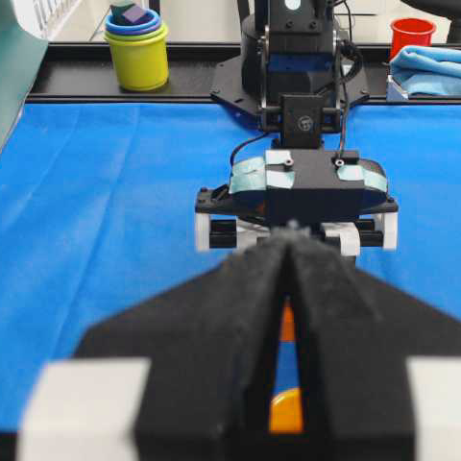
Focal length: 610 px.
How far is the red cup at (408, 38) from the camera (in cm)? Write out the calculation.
Physical span ≈ 5.7 cm
Edge pixels: (392, 38), (431, 40)
Span in the image = √((431 - 392)² + (40 - 38)²) = 39 px
Distance = focal length × physical span / span in the image = 610 × 5.7 / 39 = 89.2 cm
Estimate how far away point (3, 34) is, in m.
0.75
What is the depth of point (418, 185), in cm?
65.2
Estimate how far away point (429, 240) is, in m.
0.58
